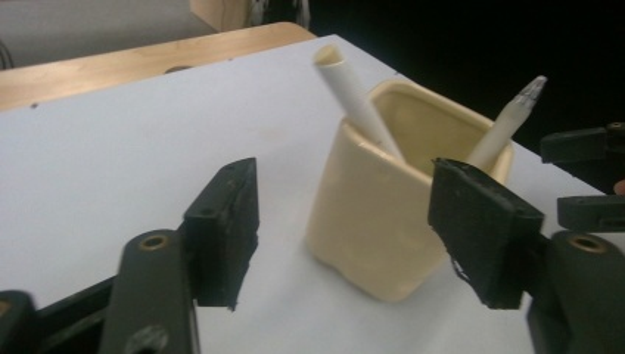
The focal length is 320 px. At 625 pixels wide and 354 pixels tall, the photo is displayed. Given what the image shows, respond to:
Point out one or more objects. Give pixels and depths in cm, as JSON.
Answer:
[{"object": "cup", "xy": [376, 214], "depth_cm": 16.4}]

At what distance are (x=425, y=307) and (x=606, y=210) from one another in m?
0.121

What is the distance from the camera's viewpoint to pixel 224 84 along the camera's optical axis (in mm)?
351

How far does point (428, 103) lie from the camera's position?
0.643ft

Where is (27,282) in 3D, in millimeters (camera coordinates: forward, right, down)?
(179, -161, 59)

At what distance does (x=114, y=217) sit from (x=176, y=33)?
6.260 ft

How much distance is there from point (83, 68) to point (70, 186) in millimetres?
198

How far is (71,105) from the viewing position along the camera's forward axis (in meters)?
0.280

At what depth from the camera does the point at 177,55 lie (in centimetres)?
41.2

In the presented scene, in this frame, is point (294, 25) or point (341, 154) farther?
point (294, 25)

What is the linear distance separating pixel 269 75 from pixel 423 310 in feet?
0.979

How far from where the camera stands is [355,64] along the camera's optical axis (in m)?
0.449

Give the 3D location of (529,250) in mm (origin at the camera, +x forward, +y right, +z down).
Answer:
(69, 47, 16)

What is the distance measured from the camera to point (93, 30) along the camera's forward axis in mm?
1639

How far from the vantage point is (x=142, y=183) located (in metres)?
0.241

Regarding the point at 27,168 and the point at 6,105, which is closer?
the point at 27,168

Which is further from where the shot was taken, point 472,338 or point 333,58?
point 472,338

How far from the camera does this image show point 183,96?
12.71 inches
